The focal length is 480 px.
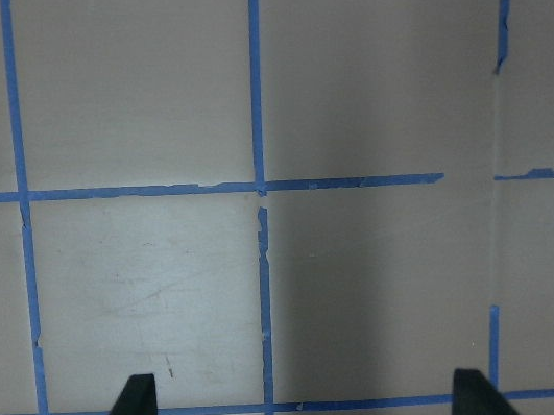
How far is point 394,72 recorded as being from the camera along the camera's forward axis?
1.587ft

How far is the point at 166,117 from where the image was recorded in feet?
1.576

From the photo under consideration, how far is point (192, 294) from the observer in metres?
0.502

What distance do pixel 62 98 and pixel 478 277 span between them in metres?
0.462

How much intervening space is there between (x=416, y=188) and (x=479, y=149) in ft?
0.241

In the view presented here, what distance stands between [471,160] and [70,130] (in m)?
0.404

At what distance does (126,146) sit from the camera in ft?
1.582

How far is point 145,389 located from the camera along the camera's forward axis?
13.2 cm

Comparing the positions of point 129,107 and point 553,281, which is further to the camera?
point 553,281

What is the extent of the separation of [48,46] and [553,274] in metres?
0.564

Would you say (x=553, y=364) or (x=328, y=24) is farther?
(x=553, y=364)

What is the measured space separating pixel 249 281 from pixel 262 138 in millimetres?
148

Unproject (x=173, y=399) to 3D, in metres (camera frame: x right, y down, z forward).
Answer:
(-0.111, 0.206, 0.515)

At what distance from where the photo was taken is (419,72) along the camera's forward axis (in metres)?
0.485

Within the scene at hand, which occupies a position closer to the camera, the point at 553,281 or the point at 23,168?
the point at 23,168

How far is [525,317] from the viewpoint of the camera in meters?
0.518

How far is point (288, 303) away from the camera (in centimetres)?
50.7

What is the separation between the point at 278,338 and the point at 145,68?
0.307 meters

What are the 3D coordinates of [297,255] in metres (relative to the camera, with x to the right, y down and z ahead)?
(0.021, 0.050, 0.502)

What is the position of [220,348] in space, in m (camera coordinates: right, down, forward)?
(-0.060, 0.150, 0.510)

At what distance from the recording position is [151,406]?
0.139 meters
